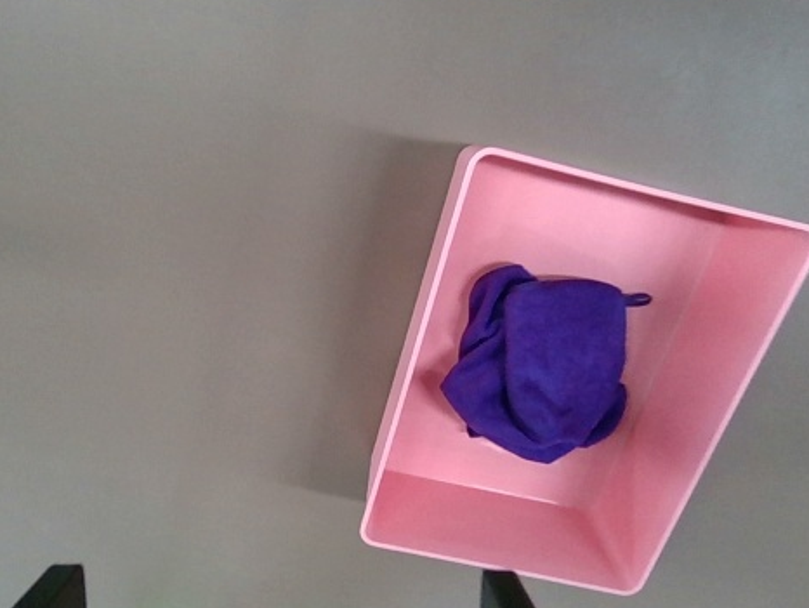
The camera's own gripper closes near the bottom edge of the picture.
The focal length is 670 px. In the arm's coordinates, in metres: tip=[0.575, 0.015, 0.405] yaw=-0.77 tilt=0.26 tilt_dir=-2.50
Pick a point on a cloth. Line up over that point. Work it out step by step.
Cloth: at (532, 386)
Spot straight below the gripper: (335, 226)
Gap right in the picture ~ 0.161 m
Gap up in the picture ~ -0.124 m
Picture right, in the arm's axes = (cos(yaw), sin(yaw)) = (cos(-0.77), sin(-0.77)) = (0.718, -0.696)
Picture up, in the arm's axes = (-sin(yaw), cos(yaw)) = (0.696, 0.718)
Move = gap right * picture right + gap up * picture up = 0.161 * (0.718, -0.696) + (-0.124) * (0.696, 0.718) = (0.029, -0.201) m
Target = tip + move = (0.575, 0.015) + (0.029, -0.201) = (0.604, -0.186) m
Distance to move = sqrt(0.029**2 + (-0.201)**2) = 0.203 m
Lined up already (within 0.02 m)? 0.203 >= 0.02, so no
